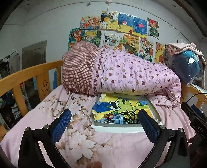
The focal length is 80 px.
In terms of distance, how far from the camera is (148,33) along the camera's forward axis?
90.7 cm

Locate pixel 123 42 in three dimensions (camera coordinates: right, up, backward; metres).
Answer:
(0.283, 0.643, -0.996)

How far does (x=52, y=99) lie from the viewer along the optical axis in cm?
38.2

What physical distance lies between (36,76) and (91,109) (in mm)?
367

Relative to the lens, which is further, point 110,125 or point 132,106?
point 132,106

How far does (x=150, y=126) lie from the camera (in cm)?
6.9

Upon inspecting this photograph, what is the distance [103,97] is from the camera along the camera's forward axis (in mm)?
492

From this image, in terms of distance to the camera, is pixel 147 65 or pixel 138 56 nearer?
pixel 147 65

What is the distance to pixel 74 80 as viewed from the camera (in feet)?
1.583

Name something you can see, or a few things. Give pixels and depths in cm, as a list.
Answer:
- blue watch (118, 117): 32.2 cm

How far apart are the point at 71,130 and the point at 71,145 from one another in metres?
0.068

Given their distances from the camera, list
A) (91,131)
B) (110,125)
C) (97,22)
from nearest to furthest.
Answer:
(91,131) < (110,125) < (97,22)

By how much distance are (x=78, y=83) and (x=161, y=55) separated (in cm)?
139.9

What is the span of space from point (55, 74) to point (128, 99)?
1216 mm

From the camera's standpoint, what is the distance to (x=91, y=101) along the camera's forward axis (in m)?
0.466

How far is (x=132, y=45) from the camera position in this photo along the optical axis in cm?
101.1

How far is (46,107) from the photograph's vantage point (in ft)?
1.030

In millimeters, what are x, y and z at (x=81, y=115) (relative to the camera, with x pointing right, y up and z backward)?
(-109, -141, -361)
